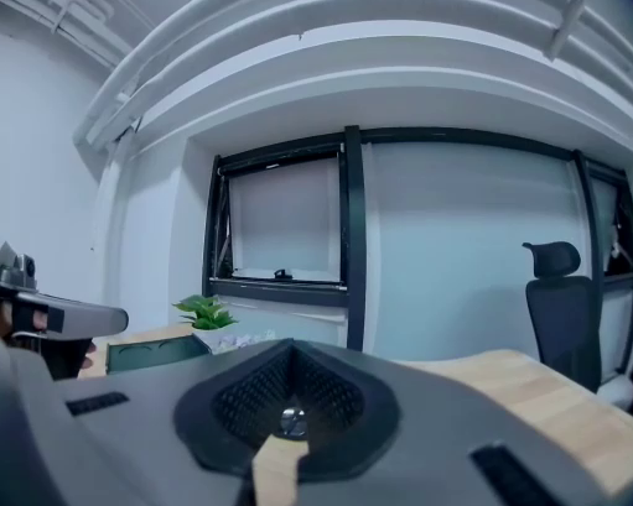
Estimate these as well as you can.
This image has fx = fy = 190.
Which one is less deep in the scene, the spot at pixel 390,350 or the spot at pixel 318,222? -> The spot at pixel 390,350, by the look of it.
How much distance separates the camera from the spot at pixel 261,219? -> I'd estimate 47.0 in.
Tell me the depth offset from the spot at pixel 435,255 to the spot at pixel 271,194. -> 11.3 in, approximately.
Tell me the distance from the camera to the spot at pixel 260,260. -> The camera is 47.6 in from the spot at pixel 260,260.
How far into the scene is the spot at pixel 437,243, counting from the camera? -> The spot at pixel 437,243 sits about 34.9 in away.
Taking depth into account, what's the distance between the spot at pixel 435,255 and the spot at pixel 271,194? -> It comes to 40.4 in.
